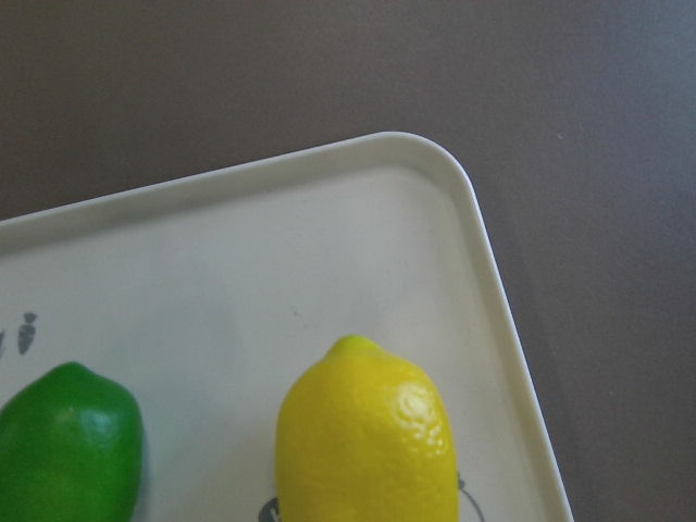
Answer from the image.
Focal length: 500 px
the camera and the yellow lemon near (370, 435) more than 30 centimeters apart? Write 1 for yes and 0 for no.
0

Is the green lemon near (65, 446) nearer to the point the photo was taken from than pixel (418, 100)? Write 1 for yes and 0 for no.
1

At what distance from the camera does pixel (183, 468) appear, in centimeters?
Roughly 20.3 centimeters from the viewpoint.

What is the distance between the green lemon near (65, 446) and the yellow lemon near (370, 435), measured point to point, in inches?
Straight line: 4.2 inches.

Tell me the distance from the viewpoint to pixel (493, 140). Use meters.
Estimated at 0.231 meters.

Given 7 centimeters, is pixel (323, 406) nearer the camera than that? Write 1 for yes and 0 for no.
0

